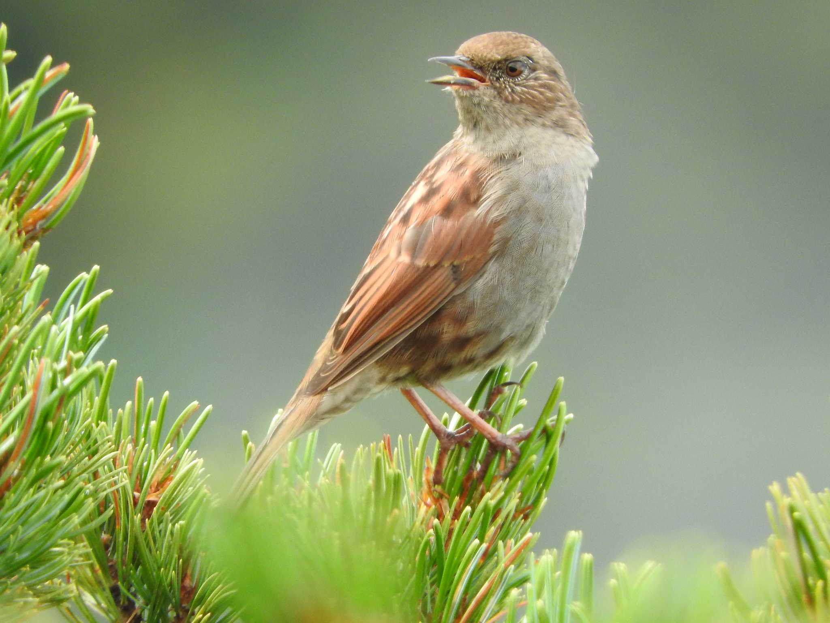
[request] Between the spot at pixel x=454, y=289 and the small brown bird at x=460, y=252, how far is it? Tell me briefly.
[reply] The small brown bird at x=460, y=252 and the spot at pixel x=454, y=289 are 1.0 cm apart.
[request] Between the spot at pixel x=528, y=230 and the spot at pixel x=444, y=335, how far is it? Tell me briefly.
[reply] The spot at pixel x=444, y=335 and the spot at pixel x=528, y=230 are 3.4 cm apart.
[request] Depth to the small brown bird at x=460, y=252, please. Tell me briefly.
[reply] In camera coordinates, the small brown bird at x=460, y=252 has a depth of 33.5 cm.
